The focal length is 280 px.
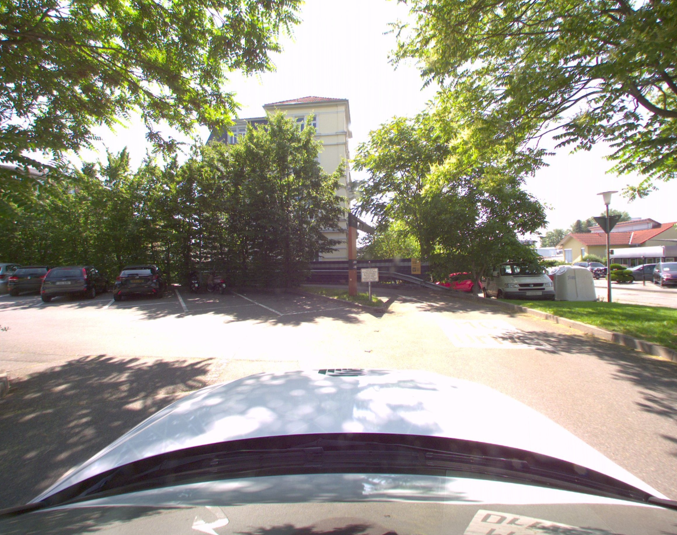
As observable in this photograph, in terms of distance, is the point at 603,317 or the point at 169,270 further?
the point at 169,270

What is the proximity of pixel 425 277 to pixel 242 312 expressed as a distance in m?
9.56

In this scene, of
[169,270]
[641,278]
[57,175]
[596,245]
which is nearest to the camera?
[57,175]

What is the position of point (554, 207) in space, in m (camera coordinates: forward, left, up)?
(12.85, -9.80, 2.67)

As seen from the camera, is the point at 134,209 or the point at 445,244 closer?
the point at 445,244

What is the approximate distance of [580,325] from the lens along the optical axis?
19.5ft

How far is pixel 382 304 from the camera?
9.37m

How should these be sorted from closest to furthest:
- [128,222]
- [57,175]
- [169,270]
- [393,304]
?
1. [57,175]
2. [393,304]
3. [128,222]
4. [169,270]

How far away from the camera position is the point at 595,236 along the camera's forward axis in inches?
1884

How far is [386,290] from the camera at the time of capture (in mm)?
14332

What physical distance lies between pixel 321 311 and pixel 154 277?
26.9ft

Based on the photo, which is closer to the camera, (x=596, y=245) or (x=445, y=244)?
(x=445, y=244)

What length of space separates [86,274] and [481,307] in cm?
1593

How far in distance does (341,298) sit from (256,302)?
11.2ft

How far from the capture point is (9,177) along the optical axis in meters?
4.12

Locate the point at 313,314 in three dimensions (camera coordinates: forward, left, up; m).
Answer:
(8.68, 0.76, -1.41)

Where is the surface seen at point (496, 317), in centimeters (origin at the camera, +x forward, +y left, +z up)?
(765, -421, -130)

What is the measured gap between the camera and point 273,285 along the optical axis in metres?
14.8

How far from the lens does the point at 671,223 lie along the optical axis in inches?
306

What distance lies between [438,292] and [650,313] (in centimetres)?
669

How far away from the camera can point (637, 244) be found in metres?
43.7

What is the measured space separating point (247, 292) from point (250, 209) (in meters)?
4.28

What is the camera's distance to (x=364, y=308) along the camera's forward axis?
30.4 feet
